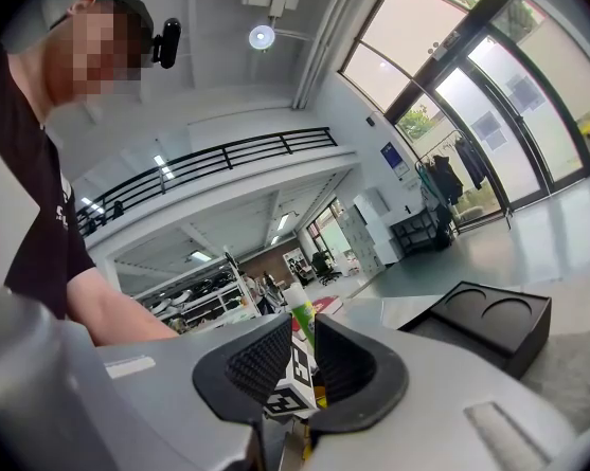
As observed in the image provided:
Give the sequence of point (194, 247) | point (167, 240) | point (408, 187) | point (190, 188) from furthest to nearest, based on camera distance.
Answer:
1. point (194, 247)
2. point (167, 240)
3. point (408, 187)
4. point (190, 188)

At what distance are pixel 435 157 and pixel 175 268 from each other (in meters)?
6.622

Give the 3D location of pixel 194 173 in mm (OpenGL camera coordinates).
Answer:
(-1904, 1169, -2643)

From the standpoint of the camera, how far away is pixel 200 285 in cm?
216.0

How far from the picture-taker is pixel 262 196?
11.003 ft

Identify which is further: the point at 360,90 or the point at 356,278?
the point at 356,278

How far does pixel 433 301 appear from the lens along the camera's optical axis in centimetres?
34.2

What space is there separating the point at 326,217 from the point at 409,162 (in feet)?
10.950

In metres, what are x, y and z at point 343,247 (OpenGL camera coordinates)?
(1.647, -0.396, -5.252)

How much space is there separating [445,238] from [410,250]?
0.814 m

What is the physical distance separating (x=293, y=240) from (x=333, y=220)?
1.592 meters

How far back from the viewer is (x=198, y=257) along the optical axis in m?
3.787

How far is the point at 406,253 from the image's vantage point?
2.843 m

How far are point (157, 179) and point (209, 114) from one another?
2003 mm

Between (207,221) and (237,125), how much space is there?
7.695 ft

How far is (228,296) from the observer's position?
6208mm

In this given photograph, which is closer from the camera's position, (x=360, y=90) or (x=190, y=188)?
(x=190, y=188)

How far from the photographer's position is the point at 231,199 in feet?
7.942

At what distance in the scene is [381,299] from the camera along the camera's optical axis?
1.758 ft

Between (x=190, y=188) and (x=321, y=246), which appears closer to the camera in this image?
(x=190, y=188)

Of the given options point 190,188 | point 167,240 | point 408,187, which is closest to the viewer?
point 190,188

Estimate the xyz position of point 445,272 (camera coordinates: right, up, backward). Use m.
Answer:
(1.809, -0.457, -1.458)

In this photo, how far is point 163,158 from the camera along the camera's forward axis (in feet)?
12.623
